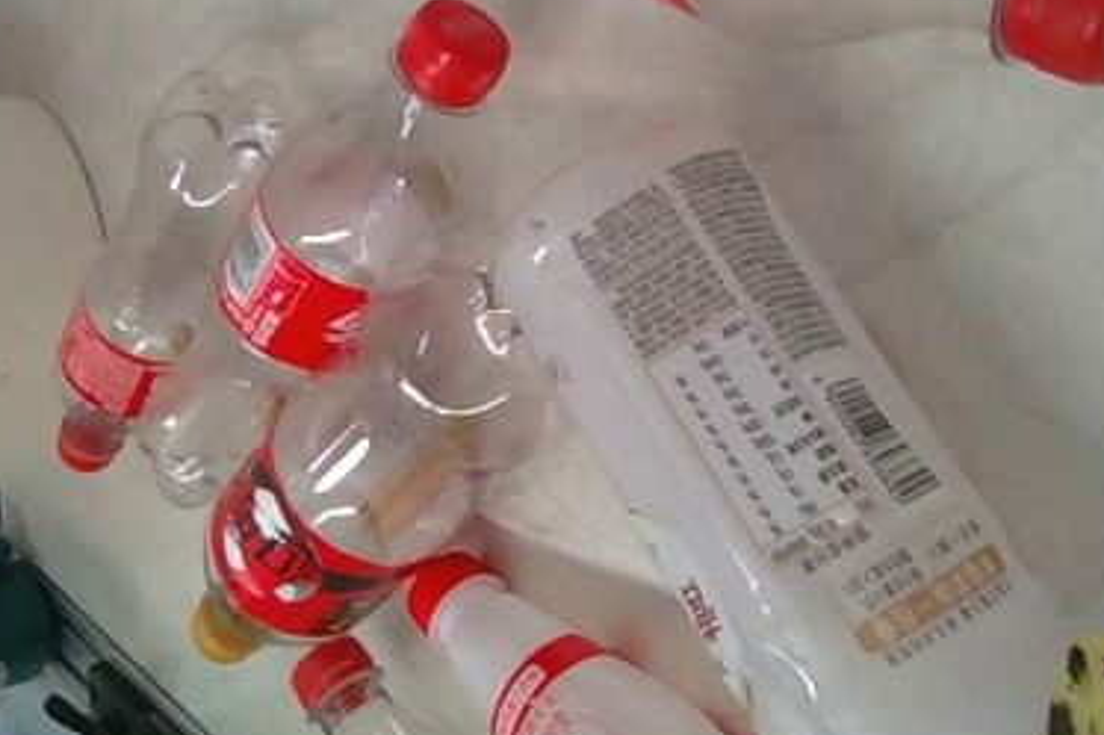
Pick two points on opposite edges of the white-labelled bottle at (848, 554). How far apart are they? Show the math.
True span ≈ 6.2 cm
Endpoints: (707, 636), (968, 485)
Span in the image = √((968 - 707)² + (636 - 485)²) = 302 px
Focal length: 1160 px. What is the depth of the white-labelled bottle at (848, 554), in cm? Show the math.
Depth = focal length · true span / span in the image = 1160 · 6.2 / 302 = 23.8 cm
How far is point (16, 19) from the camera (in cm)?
65.9
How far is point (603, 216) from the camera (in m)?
0.25
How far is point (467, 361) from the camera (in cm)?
30.7
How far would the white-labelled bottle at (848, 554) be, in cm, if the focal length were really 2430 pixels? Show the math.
Depth = focal length · true span / span in the image = 2430 · 6.2 / 302 = 49.9 cm
